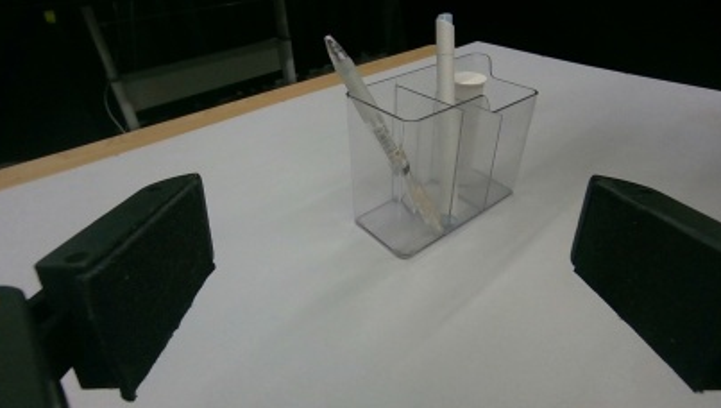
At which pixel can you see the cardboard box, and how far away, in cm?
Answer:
No cardboard box in view, so I can't say.
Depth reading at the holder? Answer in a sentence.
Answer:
It's 23.0 centimetres away.
